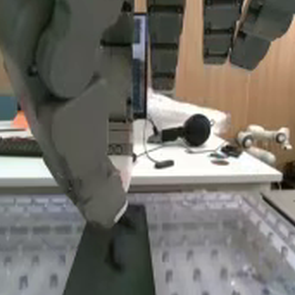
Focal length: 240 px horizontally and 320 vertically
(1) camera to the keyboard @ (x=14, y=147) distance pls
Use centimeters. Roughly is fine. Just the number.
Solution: 84
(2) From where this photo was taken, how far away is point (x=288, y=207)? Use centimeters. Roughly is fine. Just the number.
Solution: 33
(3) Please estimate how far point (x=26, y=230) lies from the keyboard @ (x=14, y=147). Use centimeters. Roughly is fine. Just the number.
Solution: 67
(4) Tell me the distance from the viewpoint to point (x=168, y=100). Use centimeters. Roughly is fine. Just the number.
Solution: 109
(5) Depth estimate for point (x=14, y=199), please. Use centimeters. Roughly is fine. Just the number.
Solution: 34
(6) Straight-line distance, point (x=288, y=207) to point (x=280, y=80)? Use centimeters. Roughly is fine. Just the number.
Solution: 277
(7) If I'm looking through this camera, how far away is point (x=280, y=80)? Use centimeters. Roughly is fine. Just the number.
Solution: 268
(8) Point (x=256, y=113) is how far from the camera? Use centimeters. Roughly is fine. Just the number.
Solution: 269
